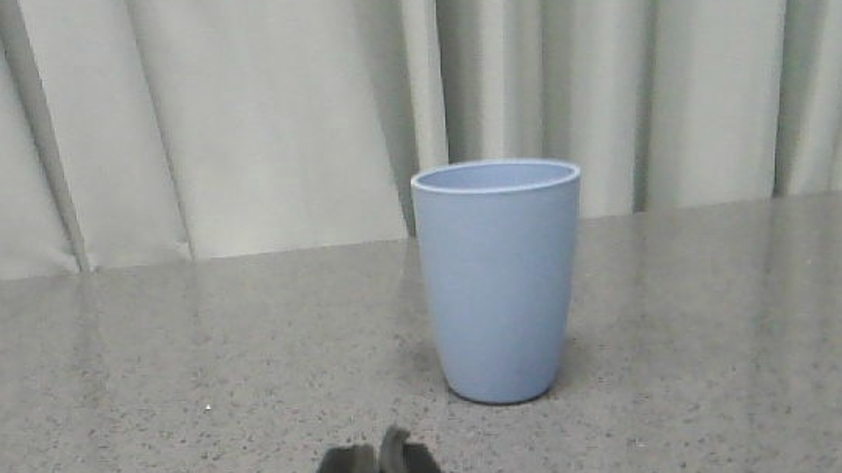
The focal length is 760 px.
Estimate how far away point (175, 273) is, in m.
0.642
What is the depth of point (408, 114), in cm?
68.2
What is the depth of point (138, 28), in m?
0.617
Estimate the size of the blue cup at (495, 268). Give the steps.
Actual size: about 12.4 cm
Endpoints: (495, 161), (495, 403)
Size in pixels = 403 - 161 = 242 px
